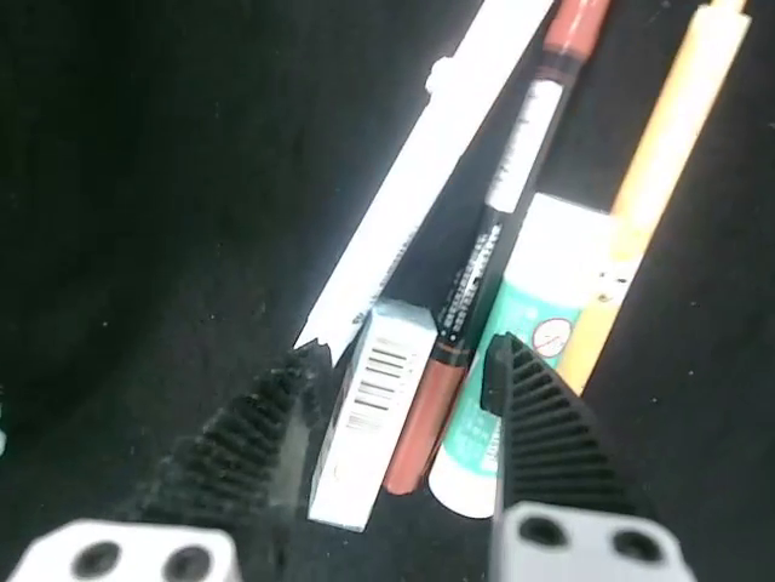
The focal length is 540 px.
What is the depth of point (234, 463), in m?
0.094
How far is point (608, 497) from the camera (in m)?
0.087
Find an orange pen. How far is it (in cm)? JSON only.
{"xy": [666, 170], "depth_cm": 12.8}
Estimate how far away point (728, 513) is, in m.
0.175
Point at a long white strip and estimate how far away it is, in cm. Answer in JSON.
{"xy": [425, 182], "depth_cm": 12.8}
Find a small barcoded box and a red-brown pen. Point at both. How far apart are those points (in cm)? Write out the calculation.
Small barcoded box: pixel (369, 418), depth ~ 13.7 cm
Red-brown pen: pixel (484, 285), depth ~ 13.7 cm
Gap in the image plane ~ 4.4 cm
Depth gap = 13.7 - 13.7 = 0.0 cm
Distance = sqrt(gap in the image plane**2 + depth gap**2) = sqrt(4.4**2 + 0.0**2) = 4.4 cm
